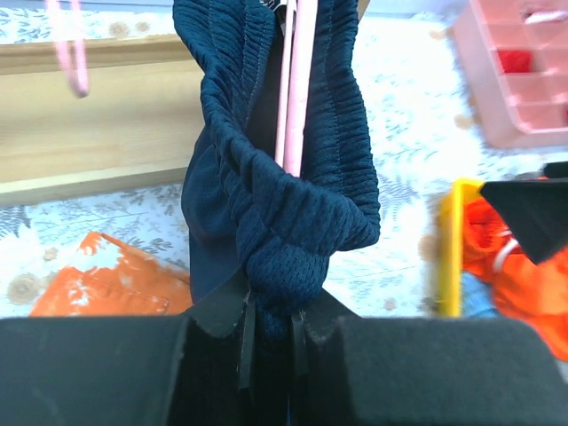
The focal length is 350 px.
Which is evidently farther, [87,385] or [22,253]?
[22,253]

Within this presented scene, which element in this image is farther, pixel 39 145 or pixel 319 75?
pixel 39 145

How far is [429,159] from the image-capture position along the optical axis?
2.056ft

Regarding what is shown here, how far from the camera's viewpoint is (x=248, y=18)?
0.510ft

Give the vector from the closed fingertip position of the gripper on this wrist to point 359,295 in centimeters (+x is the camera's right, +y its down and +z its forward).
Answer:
(13.0, 10.5, 39.1)

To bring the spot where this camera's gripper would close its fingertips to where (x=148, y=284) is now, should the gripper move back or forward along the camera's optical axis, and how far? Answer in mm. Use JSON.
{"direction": "forward", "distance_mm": 319}

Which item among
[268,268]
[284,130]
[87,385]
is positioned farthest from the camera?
[284,130]

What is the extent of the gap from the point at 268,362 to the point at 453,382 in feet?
0.24

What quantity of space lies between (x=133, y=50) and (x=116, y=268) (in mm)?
352

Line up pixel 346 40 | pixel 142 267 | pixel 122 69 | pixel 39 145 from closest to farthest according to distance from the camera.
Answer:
pixel 346 40
pixel 142 267
pixel 39 145
pixel 122 69

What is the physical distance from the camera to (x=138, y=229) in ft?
1.70

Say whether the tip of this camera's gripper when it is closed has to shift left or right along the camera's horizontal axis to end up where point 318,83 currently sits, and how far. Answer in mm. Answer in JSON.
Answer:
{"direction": "right", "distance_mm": 21}

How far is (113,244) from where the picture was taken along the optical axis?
48.1 centimetres

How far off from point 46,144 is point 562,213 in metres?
0.63

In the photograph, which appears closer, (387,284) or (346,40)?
(346,40)

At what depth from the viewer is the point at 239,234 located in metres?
0.11

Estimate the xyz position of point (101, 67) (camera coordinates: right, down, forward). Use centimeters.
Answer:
(-29.2, -24.8, 57.3)

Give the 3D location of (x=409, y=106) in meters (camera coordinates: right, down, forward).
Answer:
(0.250, -0.208, 0.652)

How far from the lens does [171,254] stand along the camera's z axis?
51.6 centimetres

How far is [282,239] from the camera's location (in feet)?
0.33

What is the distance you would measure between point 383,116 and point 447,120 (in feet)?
0.43

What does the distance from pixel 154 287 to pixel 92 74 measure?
371mm

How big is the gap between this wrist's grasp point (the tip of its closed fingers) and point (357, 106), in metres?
0.08

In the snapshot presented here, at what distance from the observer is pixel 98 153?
1.759ft

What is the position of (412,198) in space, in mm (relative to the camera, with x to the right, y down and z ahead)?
(234, -31, 600)

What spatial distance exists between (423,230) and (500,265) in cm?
12.6

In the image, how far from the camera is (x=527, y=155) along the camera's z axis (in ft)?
2.17
